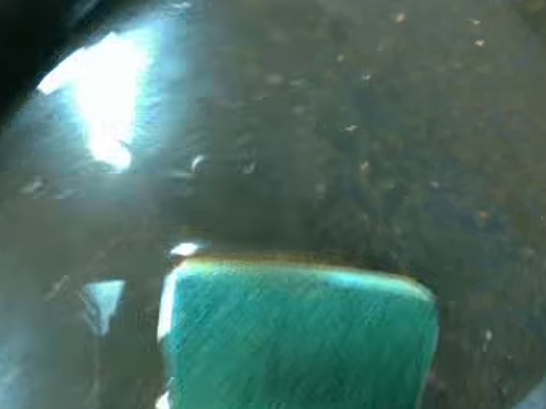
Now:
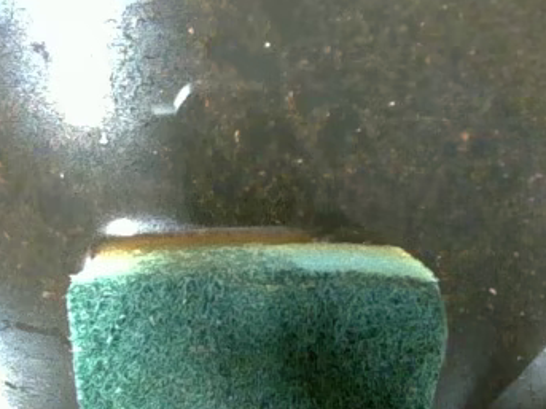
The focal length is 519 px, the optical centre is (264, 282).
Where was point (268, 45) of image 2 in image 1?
[352, 127]
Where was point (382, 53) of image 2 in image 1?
[432, 148]
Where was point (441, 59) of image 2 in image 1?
[472, 159]
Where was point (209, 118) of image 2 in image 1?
[301, 174]
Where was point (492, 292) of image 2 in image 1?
[488, 337]
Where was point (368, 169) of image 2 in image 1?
[410, 229]
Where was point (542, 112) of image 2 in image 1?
[540, 206]
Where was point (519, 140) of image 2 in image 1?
[522, 224]
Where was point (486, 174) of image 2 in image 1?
[495, 245]
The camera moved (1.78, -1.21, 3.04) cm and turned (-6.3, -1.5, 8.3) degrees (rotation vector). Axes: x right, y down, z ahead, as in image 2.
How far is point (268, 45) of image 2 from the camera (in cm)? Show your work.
Match in image 1: (352, 127)
Lens distortion: small
Corrected for the turn = (352, 127) rotated by (6.3, 1.5, -8.3) degrees = (341, 49)
Parallax in x = 341 − 268 = 73 px
Pixels from centre = 341 − 264 = 77 px
Depth = (focal length × move right − pixels from centre × move ahead) / parallax = (519 × 1.78 − 77 × 3.04) / 73 = (923.82 − 234.08) / 73 = 689.74 / 73 = 9.4 cm
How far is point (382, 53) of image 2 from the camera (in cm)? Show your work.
Match in image 1: (432, 148)
Lens distortion: small
Corrected for the turn = (432, 148) rotated by (6.3, 1.5, -8.3) degrees = (427, 58)
Parallax in x = 427 − 382 = 45 px
Pixels from centre = 427 − 264 = 163 px
Depth = (focal length × move right − pixels from centre × move ahead) / parallax = (519 × 1.78 − 163 × 3.04) / 45 = (923.82 − 495.52) / 45 = 428.3 / 45 = 9.5 cm
